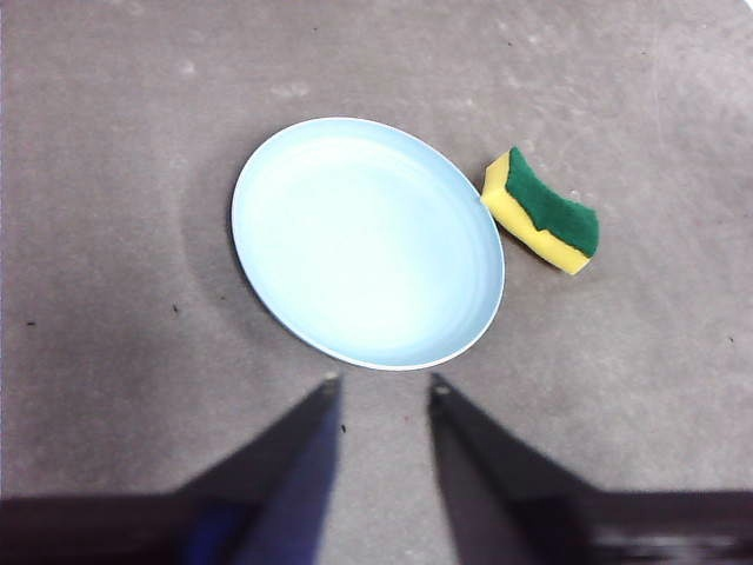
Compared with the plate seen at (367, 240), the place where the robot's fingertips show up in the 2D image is lower.
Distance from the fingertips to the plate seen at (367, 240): 27.0 cm.
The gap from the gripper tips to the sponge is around 34.3 cm.
